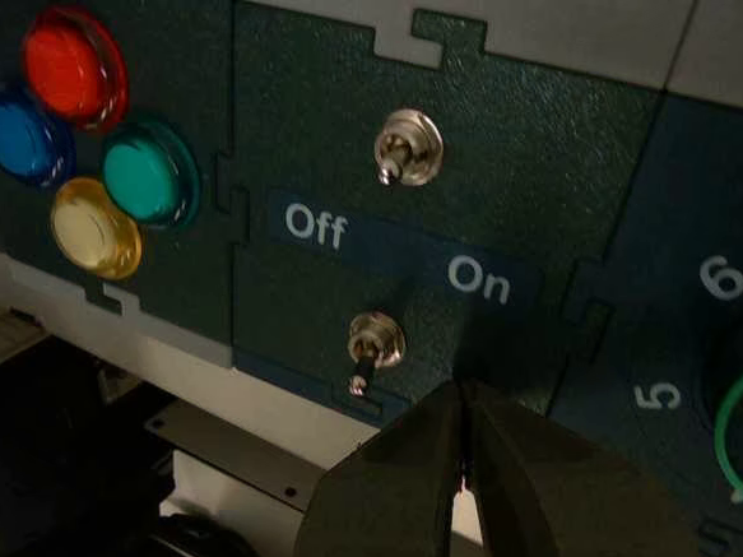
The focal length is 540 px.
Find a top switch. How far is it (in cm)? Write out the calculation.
Location: (74, 66)
Edge pixels: (42, 99), (112, 39)
Size in the image = √((112 − 42)² + (99 − 39)²) = 92 px
True size ≈ 2.6 cm
Distance from the camera = focal length × true size / size in the image = 540 × 2.6 / 92 = 15.3 cm
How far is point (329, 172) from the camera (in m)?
0.138
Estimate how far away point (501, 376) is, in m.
0.144
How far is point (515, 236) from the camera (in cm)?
12.7
